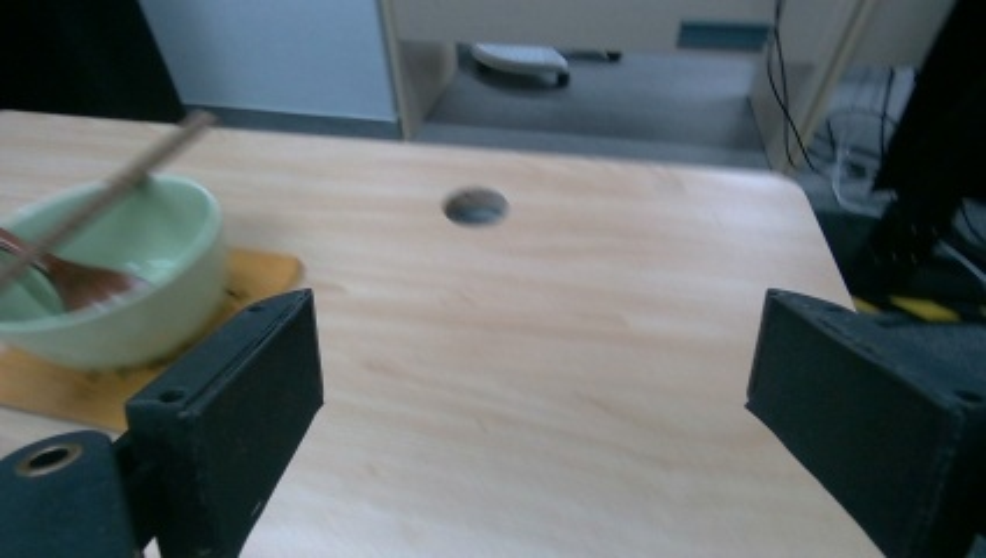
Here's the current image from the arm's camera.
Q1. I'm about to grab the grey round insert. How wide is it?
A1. I'd estimate 0.050 m.

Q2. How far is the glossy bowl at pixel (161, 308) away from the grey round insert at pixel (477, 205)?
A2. They're about 0.223 m apart.

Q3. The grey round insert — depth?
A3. Depth: 0.392 m.

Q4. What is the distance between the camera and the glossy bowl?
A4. Its depth is about 0.244 m.

